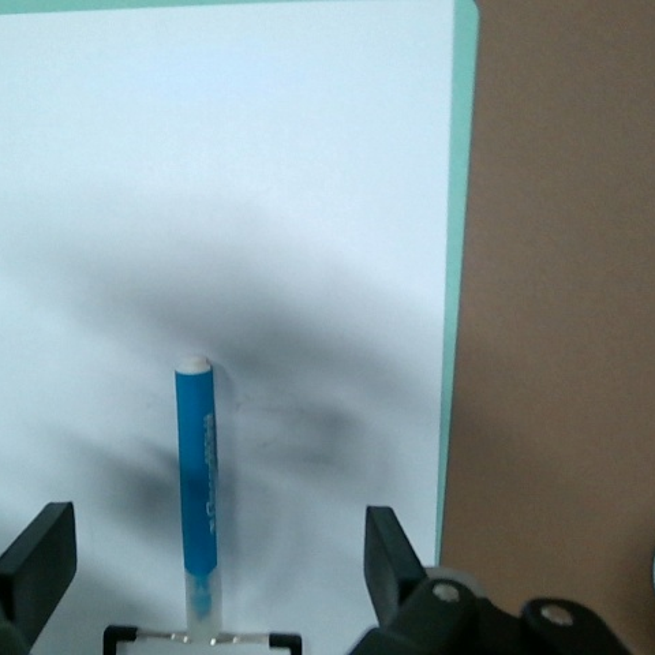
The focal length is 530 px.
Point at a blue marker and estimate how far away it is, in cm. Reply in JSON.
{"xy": [194, 375], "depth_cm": 22.4}
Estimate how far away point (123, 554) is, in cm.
25.2
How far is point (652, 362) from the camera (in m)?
0.23
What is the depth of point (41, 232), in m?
0.23
